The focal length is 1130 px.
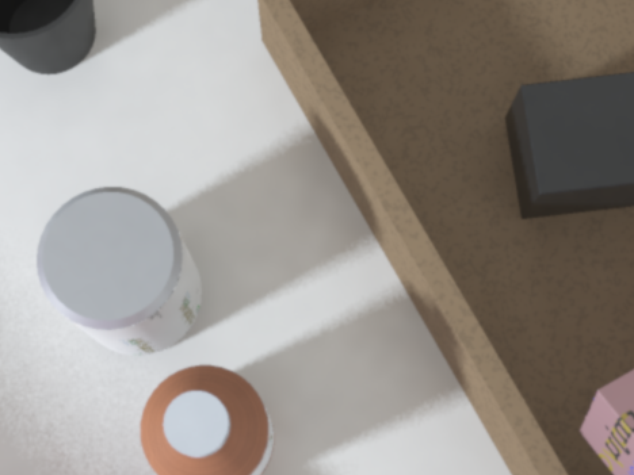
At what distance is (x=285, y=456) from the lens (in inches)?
25.62

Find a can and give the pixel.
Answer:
(119, 271)

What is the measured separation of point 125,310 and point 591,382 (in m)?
0.276

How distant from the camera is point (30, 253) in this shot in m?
0.677

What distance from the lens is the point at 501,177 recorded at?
2.251ft

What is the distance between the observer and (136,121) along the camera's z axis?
2.285ft

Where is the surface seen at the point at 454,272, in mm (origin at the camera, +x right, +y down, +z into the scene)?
(81, 21, 673)

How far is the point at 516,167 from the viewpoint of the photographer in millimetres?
675

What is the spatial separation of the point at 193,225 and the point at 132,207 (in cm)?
11.3

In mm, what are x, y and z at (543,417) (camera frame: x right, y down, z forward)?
(130, 103, 654)

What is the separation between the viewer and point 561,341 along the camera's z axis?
664 millimetres

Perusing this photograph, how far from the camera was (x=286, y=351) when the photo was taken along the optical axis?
66.5cm

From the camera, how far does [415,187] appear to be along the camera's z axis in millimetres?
685
